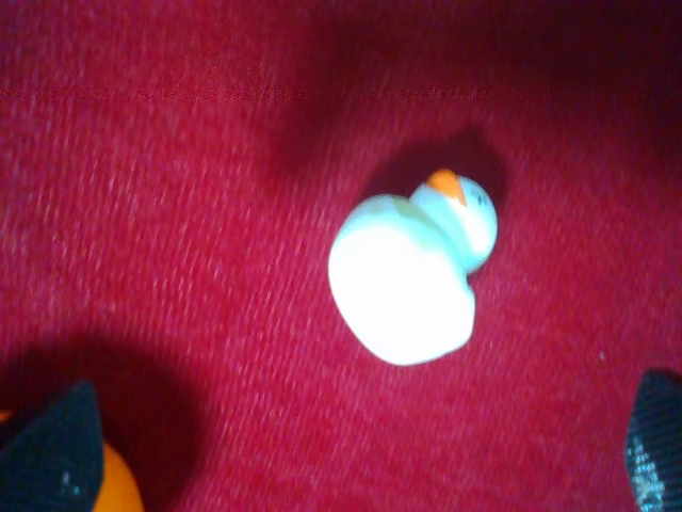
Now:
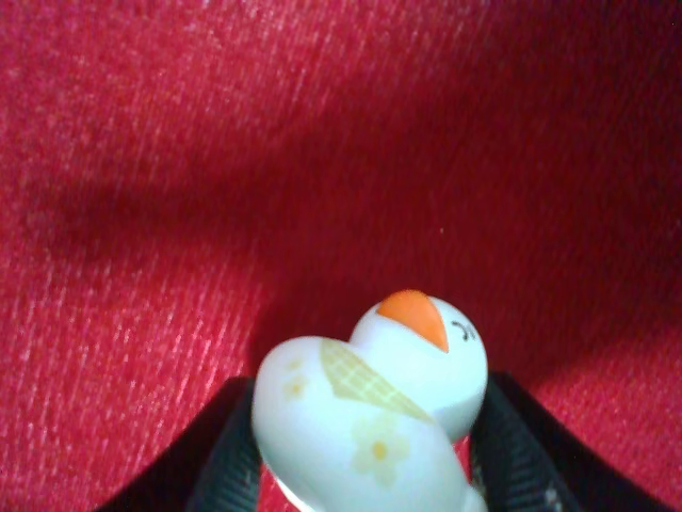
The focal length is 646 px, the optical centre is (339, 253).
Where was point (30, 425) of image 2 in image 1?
[181, 278]
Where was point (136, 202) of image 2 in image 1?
[259, 124]
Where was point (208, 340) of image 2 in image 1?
[297, 220]
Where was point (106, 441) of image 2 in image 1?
[229, 291]
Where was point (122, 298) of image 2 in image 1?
[245, 189]
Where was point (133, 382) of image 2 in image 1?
[249, 249]
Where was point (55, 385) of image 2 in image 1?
[200, 250]
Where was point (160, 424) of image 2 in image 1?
[264, 279]
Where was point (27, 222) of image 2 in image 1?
[192, 138]
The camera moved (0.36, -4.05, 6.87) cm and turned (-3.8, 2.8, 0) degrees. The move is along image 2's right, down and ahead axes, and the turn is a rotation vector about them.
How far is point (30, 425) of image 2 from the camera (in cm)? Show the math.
In image 1: (181, 278)
Lens distortion: small
Corrected for the turn = (181, 278) rotated by (3.8, -2.8, 0) degrees = (147, 235)
Shift in y = 235 - 425 = -190 px
Pixels from centre = 235 - 253 = -18 px
Depth = (focal length * move down - pixels from centre * move ahead) / shift = (646 * (-4.05) - (-18) * 6.87) / (-190) = (-2616.3 - (-123.66)) / (-190) = -2492.64 / (-190) = 13.1 cm
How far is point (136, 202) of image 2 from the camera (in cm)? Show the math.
In image 1: (259, 124)
Lens distortion: small
Corrected for the turn = (259, 124) rotated by (3.8, -2.8, 0) degrees = (225, 78)
Shift in y = 78 - 202 = -124 px
Pixels from centre = 78 - 253 = -175 px
Depth = (focal length * move down - pixels from centre * move ahead) / shift = (646 * (-4.05) - (-175) * 6.87) / (-124) = (-2616.3 - (-1202.25)) / (-124) = -1414.05 / (-124) = 11.4 cm
